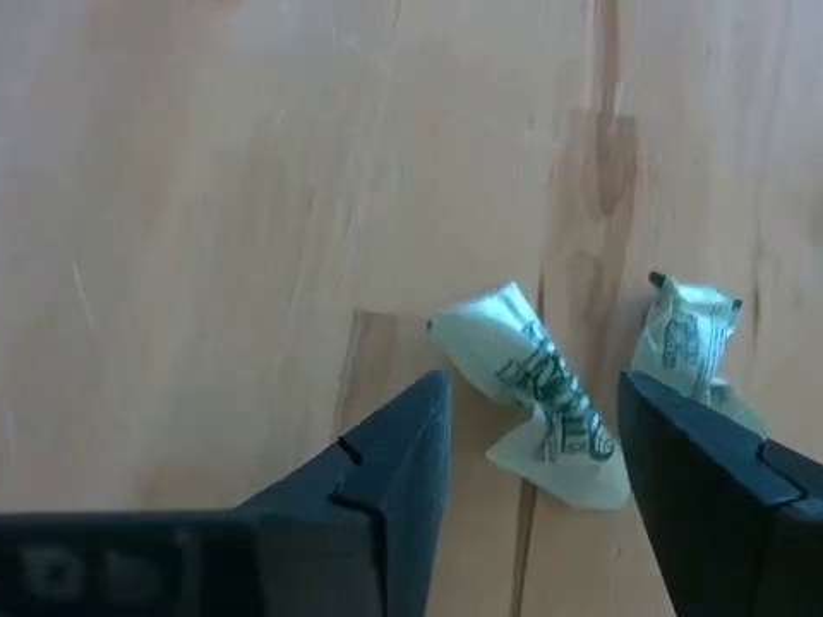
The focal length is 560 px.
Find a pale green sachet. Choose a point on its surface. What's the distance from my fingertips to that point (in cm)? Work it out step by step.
Where the fingertips would meet: pixel (547, 401), depth ≈ 10.9 cm
Pale green sachet: pixel (559, 451), depth ≈ 11.7 cm
Ahead = object depth - fingertip depth = 11.7 - 10.9 = 0.8 cm
Right of the fingertips ≈ 0.3 cm
Down from the fingertips ≈ 1.2 cm
Distance = sqrt(ahead^2 + right^2 + down^2) = sqrt(0.8^2 + 0.3^2 + 1.2^2) = 1.5 cm
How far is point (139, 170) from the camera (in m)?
0.135
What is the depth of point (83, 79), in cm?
13.9
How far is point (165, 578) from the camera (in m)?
0.035
